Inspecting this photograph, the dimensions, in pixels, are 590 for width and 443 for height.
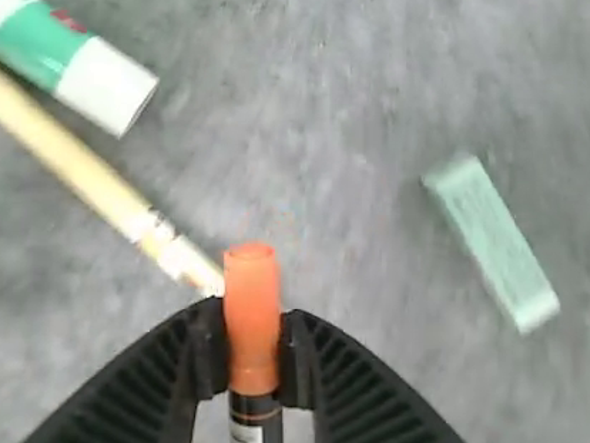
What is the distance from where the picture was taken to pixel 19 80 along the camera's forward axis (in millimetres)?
192

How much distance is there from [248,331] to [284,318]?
10 millimetres

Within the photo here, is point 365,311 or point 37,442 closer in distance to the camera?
point 37,442

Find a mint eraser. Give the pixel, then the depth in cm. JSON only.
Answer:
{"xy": [489, 241], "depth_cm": 21.6}

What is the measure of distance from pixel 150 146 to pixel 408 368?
0.116 meters

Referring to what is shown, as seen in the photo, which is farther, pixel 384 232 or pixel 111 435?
pixel 384 232

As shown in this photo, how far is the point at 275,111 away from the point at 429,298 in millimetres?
83

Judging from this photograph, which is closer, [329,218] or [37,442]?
[37,442]

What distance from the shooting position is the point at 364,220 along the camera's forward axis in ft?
0.698

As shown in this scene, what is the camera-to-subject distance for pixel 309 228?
0.211 metres

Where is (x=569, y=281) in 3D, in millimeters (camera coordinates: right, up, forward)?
(96, -21, 225)

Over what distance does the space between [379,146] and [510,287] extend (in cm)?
6.8

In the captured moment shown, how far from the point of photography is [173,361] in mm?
113

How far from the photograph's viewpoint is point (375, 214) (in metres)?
0.213

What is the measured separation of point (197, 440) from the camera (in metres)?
0.222

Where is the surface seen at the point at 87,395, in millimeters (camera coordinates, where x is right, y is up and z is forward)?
(-32, -27, 99)

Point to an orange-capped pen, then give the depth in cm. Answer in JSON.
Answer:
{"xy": [251, 295], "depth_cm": 12.1}

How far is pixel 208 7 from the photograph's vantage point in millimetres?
193

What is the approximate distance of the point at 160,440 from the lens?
93mm
